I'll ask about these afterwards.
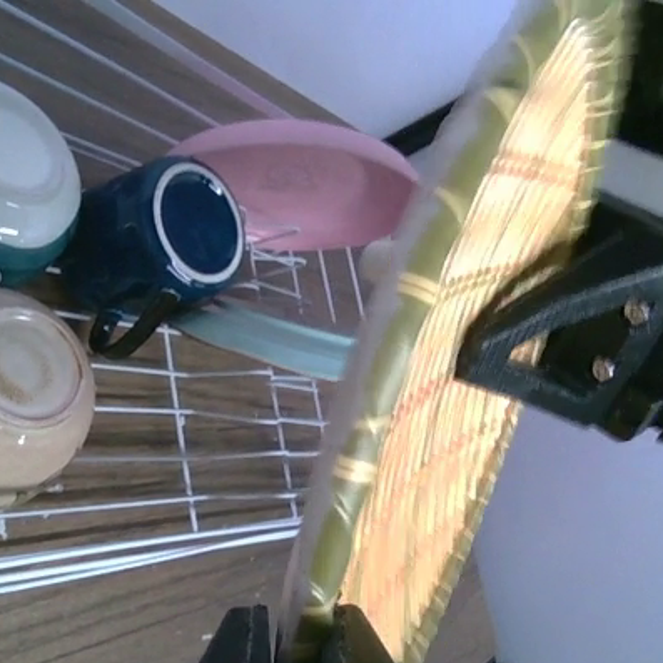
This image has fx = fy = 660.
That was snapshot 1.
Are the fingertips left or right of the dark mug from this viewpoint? Right.
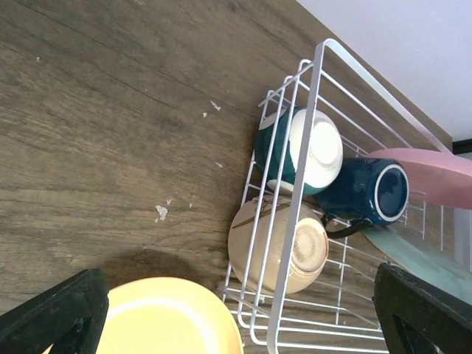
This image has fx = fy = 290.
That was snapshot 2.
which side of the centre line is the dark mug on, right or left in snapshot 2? Right.
